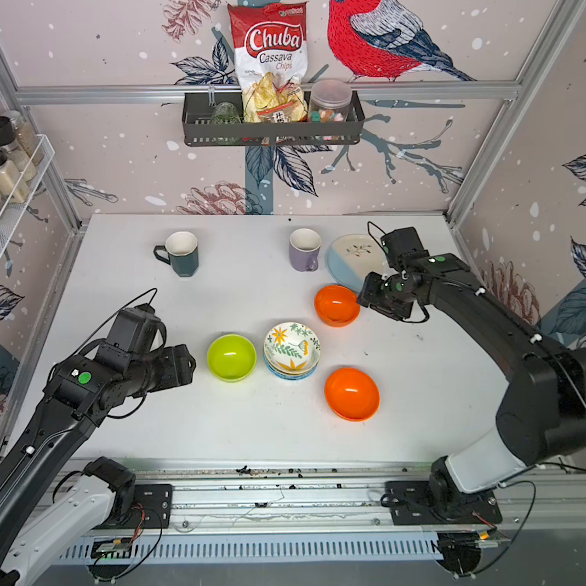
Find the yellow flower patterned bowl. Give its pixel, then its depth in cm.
(290, 348), 90.3 cm
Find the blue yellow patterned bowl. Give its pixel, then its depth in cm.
(287, 376), 84.5 cm
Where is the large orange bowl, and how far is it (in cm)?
(352, 393), 85.9 cm
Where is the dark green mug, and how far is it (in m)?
(180, 251), 1.022 m
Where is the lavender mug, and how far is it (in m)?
(305, 243), 1.093 m
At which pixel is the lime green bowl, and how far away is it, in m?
(232, 357), 0.912 m
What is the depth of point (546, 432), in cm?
45.2
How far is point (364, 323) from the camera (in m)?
0.996
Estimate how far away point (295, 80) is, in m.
0.885
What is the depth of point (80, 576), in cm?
69.0
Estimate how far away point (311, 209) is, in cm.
126.0
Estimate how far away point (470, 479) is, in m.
0.612
